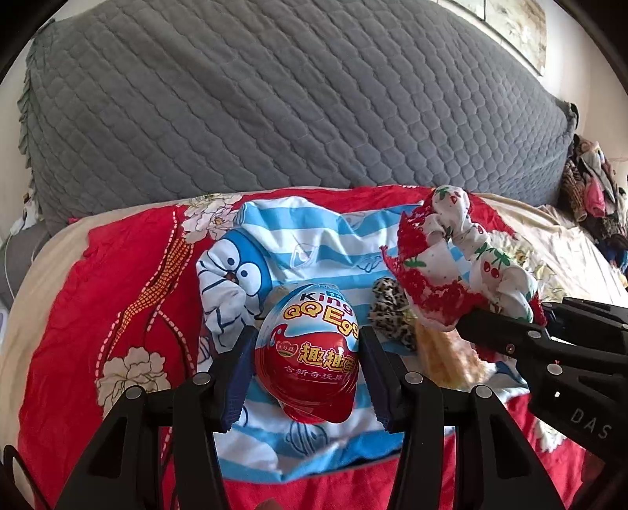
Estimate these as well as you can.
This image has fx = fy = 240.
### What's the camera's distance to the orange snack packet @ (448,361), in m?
0.157 m

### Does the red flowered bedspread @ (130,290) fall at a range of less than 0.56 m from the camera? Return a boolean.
true

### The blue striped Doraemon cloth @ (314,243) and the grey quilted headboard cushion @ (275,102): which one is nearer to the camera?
the blue striped Doraemon cloth

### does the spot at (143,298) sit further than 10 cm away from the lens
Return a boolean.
true

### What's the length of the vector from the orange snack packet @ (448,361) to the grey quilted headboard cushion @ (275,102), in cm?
46.3 cm

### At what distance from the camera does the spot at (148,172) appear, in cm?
37.2 cm

